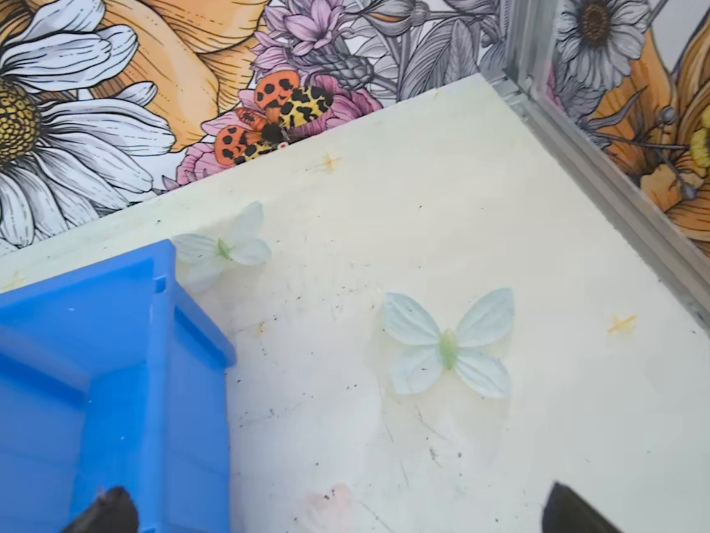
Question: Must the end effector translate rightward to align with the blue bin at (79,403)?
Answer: No

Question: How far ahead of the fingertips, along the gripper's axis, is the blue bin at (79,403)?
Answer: I'd say 8.1in.

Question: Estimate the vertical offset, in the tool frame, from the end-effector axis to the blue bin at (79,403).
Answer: Move the gripper 6.5in down.

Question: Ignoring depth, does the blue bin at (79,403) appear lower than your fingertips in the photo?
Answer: No.

